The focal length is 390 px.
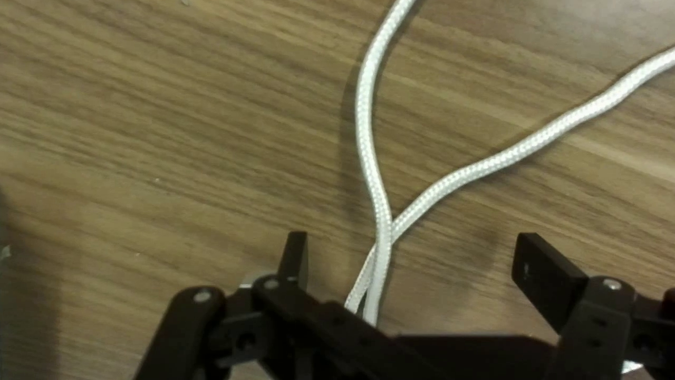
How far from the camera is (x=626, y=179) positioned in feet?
0.533

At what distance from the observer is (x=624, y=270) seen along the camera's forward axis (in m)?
0.176

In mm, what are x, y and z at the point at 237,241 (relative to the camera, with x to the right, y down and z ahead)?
(-44, 22, 169)

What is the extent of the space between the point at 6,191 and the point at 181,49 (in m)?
0.097

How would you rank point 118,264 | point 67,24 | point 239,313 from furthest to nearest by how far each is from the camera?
point 118,264 > point 67,24 > point 239,313

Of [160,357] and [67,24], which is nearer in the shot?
[160,357]

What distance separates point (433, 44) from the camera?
0.475 ft

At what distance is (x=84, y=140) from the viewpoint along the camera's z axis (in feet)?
0.507

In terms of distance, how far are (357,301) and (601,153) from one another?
120mm

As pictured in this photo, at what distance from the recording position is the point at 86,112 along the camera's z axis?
0.151m

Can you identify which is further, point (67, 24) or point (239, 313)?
point (67, 24)

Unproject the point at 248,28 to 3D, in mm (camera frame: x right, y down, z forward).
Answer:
(-33, -60, 142)

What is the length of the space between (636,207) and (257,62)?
0.555 feet

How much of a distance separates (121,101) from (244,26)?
0.056 metres

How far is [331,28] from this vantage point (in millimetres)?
143

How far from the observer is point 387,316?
0.600 ft

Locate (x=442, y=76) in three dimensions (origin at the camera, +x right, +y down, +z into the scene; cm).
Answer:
(4.0, -4.4, 14.9)

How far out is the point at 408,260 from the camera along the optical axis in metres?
0.174

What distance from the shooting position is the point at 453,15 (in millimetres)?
142

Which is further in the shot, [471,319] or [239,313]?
[471,319]

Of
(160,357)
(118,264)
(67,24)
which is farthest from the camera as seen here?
(118,264)

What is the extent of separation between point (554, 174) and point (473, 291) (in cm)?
6.2

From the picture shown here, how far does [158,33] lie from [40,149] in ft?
0.226
